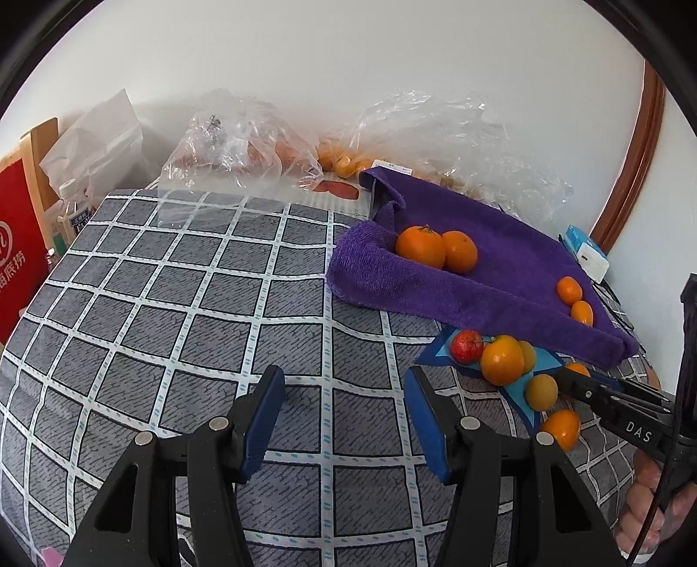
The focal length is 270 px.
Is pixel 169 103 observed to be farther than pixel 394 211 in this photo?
Yes

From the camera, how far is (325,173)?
36.4 centimetres

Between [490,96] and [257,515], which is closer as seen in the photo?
[257,515]

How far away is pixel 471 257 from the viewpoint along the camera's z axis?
0.725ft

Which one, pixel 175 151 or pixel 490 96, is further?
pixel 490 96

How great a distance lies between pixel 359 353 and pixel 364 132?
0.34 m

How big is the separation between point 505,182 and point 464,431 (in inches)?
18.09

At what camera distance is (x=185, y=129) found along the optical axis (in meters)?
0.36

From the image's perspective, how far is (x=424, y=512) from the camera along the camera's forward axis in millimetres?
94

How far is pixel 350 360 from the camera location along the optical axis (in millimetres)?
149

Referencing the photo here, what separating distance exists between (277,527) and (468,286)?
7.05 inches

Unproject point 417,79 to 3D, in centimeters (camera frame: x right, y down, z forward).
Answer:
(12.3, -37.4, 32.0)

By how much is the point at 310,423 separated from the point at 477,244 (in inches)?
11.02

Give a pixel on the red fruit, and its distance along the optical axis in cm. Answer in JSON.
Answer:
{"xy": [467, 347], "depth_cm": 15.9}

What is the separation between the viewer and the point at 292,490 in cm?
9.4

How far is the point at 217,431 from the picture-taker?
0.07 meters

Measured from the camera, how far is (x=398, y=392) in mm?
142

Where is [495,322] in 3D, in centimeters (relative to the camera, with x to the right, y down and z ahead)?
(11.5, 1.5, 18.1)
